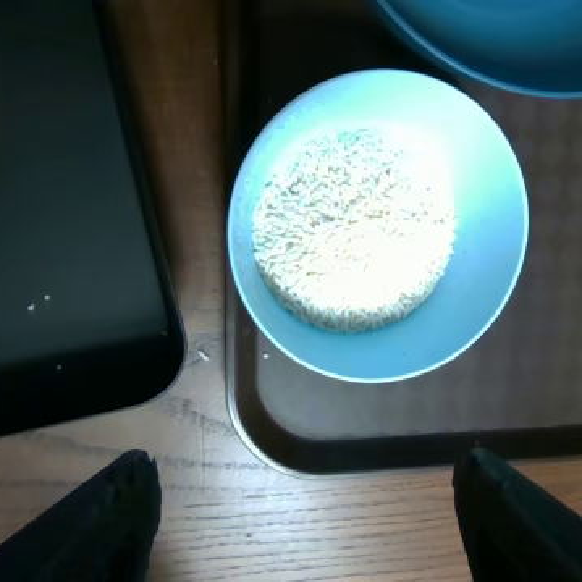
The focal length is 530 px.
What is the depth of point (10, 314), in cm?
23.1
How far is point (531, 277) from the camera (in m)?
0.271
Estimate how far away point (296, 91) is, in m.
0.234
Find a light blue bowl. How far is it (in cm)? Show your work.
Position in the image: (404, 102)
Edge pixels: (378, 70), (378, 382)
Size in the image = 382 − 70 = 312 px
True size ≈ 12.2 cm
Distance = focal length × true size ÷ size in the image = 530 × 12.2 ÷ 312 = 20.7 cm
